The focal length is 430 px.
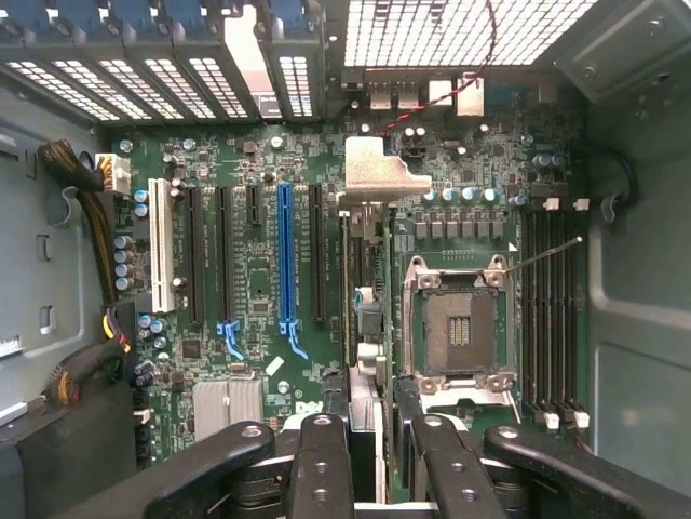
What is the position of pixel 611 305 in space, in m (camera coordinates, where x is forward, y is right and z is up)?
(0.274, 0.174, -0.026)

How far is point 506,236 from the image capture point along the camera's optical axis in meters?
0.291

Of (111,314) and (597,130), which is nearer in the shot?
(111,314)

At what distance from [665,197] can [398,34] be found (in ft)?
0.556

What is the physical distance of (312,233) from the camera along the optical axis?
28.0 cm

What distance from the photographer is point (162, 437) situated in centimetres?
28.7

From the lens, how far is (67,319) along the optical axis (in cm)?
24.3

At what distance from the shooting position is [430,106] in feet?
0.873

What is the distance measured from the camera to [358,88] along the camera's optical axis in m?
0.263

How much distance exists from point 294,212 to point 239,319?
3.19 inches

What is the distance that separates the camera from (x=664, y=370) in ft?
0.754

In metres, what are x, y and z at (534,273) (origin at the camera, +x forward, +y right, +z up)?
(0.292, 0.131, -0.006)

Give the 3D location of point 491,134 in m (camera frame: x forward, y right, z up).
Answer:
(0.289, 0.101, 0.089)

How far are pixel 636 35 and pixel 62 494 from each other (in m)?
0.333

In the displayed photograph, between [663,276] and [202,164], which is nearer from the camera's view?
[663,276]

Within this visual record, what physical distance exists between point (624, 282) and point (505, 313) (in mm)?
73

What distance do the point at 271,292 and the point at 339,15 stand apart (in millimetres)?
169

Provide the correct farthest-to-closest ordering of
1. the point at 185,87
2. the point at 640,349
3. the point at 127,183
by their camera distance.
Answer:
the point at 127,183, the point at 640,349, the point at 185,87

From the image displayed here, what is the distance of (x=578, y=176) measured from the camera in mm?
292

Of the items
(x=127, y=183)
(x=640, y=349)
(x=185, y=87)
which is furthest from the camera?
(x=127, y=183)

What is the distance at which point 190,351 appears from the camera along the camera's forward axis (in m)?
0.285

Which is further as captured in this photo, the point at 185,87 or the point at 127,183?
the point at 127,183

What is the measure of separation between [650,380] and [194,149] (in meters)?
0.313
